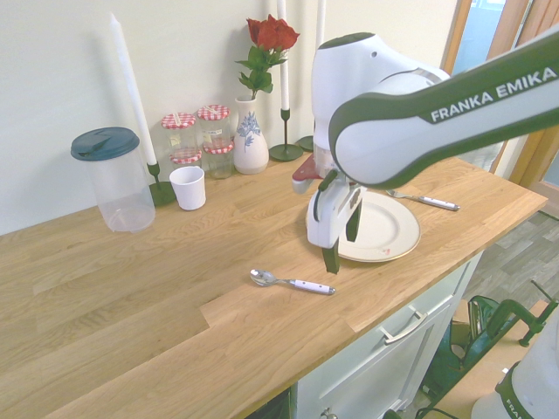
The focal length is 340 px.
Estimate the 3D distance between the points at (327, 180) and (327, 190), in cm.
1.5
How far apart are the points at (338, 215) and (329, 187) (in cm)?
4.4
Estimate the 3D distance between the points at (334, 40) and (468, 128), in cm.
20.3
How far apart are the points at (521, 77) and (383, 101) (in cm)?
10.1
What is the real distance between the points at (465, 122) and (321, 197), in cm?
20.4
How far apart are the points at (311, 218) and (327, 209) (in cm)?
2.8
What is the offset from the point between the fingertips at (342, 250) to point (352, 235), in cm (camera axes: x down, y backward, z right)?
-2.6, -2.2, 2.2
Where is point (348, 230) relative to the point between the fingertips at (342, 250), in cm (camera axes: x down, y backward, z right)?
-3.6, -2.0, 1.3
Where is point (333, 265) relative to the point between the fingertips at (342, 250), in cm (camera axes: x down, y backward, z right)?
2.0, 4.0, -2.3
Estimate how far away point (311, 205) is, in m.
0.46
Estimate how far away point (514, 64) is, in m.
0.24
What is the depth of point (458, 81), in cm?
26.9
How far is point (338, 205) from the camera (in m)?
0.48
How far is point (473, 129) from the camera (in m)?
0.28
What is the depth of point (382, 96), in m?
0.31
